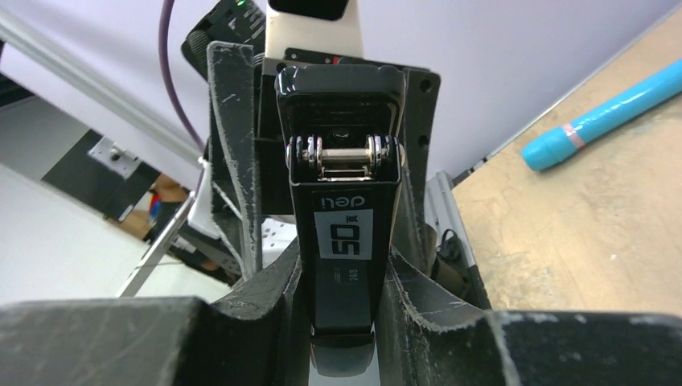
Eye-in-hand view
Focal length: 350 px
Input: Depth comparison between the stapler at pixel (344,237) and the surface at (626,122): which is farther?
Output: The surface at (626,122).
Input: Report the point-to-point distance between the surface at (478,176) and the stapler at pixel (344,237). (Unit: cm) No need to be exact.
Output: 57 cm.
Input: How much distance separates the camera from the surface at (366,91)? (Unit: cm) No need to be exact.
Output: 8 cm.
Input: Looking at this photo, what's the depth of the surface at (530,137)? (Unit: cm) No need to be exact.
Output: 56 cm.
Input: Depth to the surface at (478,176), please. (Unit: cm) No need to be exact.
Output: 61 cm.
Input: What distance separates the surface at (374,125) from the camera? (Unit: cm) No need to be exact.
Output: 9 cm.
